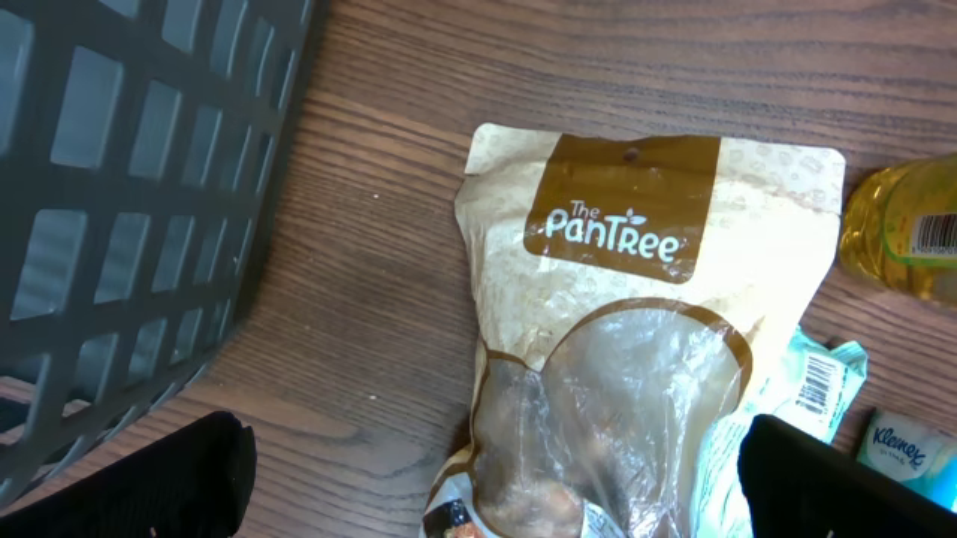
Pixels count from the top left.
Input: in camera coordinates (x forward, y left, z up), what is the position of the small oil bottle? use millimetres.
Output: (199, -174, 13)
